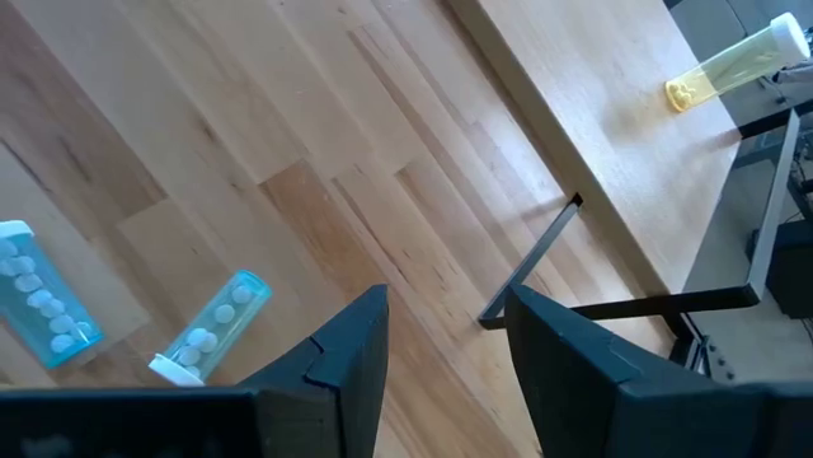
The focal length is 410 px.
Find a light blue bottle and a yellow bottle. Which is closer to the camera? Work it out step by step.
Light blue bottle: at (184, 364), depth ≈ 20.0 cm
Yellow bottle: at (775, 48), depth ≈ 22.1 cm
Depths: 20.0 < 22.1
Closer to the camera: light blue bottle
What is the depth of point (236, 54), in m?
0.271
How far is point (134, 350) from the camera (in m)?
0.200
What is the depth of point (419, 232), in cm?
31.2
